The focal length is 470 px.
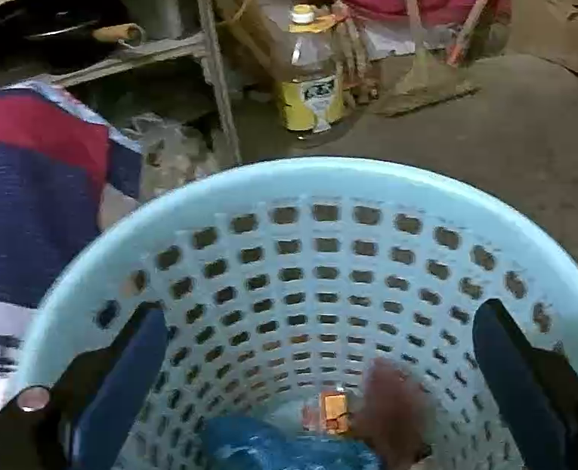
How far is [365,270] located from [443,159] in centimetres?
85.1

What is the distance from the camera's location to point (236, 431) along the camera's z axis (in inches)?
12.75

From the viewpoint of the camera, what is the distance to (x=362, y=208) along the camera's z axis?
0.840 ft

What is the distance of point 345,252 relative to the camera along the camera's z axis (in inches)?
10.95

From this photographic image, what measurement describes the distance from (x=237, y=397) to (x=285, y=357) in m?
0.050

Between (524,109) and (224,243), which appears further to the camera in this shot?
(524,109)

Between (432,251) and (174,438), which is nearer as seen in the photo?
(432,251)

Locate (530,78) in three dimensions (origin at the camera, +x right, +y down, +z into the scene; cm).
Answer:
(77.0, -48.4, 127.7)

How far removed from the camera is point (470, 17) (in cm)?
123.1

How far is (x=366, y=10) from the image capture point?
1180 mm

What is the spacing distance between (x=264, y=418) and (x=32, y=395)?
320mm

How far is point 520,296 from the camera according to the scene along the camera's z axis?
213 mm

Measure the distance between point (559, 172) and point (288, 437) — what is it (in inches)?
37.65

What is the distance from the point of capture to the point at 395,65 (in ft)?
4.148

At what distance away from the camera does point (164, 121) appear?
3.180 ft

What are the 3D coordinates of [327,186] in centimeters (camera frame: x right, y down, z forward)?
(2.1, -2.6, 25.1)

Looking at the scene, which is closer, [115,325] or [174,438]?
[115,325]
